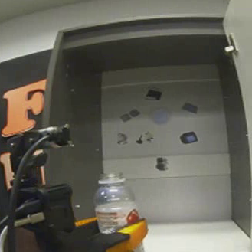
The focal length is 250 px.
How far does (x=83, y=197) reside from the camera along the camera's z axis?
1.761ft

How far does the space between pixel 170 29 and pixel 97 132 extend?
14.56 inches

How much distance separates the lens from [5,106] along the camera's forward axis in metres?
0.961

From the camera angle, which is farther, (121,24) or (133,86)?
(133,86)

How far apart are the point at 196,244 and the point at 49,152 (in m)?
0.354

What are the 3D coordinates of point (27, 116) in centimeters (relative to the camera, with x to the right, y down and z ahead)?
(-39.6, -5.9, 93.9)

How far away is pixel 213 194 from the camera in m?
0.618

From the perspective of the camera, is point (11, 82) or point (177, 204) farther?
point (11, 82)

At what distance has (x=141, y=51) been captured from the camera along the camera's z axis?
0.614 m

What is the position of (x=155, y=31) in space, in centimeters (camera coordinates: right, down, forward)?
(5.6, -24.6, 51.6)

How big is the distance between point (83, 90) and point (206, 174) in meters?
0.417

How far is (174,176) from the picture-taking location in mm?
654

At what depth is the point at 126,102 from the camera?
29.21 inches

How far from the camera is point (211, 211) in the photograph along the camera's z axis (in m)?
0.607

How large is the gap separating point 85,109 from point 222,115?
0.383m

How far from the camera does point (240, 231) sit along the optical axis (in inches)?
17.88

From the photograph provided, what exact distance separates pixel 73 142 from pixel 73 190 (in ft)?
0.387

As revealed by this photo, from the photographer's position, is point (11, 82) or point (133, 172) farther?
point (11, 82)

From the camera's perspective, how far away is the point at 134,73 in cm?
76.3

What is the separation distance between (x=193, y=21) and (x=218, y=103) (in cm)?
29.5

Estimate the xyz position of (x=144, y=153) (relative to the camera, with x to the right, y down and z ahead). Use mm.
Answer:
(52, 89, 689)
